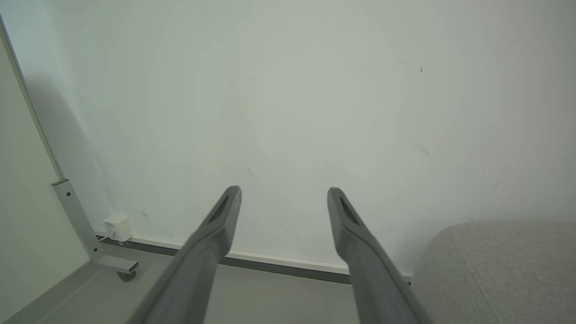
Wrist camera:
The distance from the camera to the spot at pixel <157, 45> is 547 millimeters.
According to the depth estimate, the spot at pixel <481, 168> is 456 millimeters from the camera.
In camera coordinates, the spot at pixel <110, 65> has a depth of 609 millimeters.
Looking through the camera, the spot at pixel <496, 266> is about 288 millimeters away.
